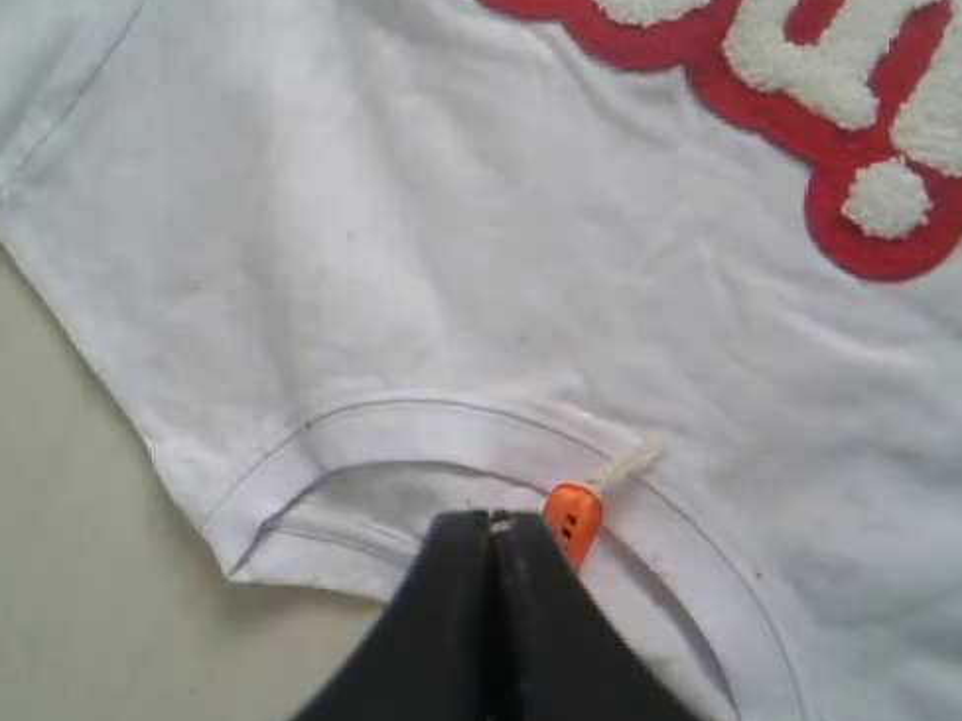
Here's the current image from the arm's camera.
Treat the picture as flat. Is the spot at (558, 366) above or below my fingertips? The spot at (558, 366) appears above the fingertips in the picture.
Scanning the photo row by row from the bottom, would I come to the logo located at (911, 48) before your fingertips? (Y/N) N.
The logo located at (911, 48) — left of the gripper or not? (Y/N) N.
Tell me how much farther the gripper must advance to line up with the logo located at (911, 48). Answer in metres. It's 0.15 metres.
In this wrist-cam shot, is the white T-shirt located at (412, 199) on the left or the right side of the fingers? It's left for the white T-shirt located at (412, 199).
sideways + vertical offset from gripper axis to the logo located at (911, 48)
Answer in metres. Move 0.10 metres right and 0.05 metres up.
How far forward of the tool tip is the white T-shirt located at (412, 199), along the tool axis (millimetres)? About 189 millimetres, forward only.
